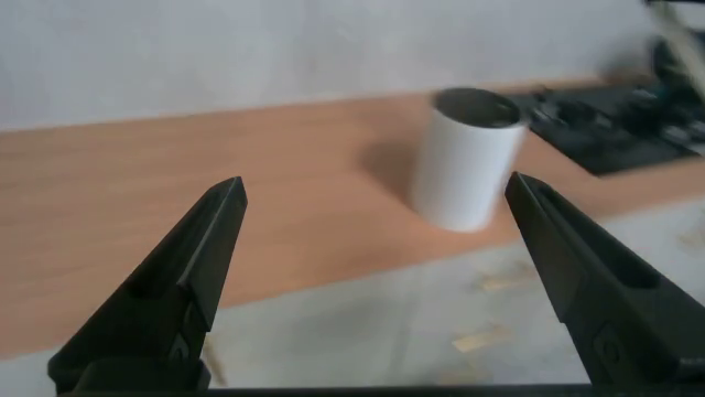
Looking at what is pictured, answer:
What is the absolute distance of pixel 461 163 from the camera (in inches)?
20.37

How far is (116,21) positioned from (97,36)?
0.173 ft

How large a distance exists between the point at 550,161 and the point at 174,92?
0.883 m

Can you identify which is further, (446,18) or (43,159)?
(446,18)

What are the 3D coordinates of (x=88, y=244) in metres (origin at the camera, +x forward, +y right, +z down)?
(0.541, -0.393, 0.063)

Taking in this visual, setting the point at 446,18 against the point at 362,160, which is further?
the point at 446,18

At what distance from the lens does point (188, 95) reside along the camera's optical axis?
2.885 feet

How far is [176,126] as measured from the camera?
0.817 m

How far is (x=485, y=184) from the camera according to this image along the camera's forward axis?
53.1 cm

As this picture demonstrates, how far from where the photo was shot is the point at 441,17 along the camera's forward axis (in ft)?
3.087

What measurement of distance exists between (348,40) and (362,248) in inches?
23.39

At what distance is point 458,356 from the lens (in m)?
0.657

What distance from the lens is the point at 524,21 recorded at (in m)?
1.027

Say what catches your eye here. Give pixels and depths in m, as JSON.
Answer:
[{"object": "holder", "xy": [463, 165], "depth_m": 0.518}]

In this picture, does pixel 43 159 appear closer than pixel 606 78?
Yes

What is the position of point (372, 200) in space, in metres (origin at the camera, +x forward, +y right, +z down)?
(0.651, 0.043, -0.004)

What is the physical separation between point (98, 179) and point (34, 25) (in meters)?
0.342

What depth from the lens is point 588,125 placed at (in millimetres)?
908
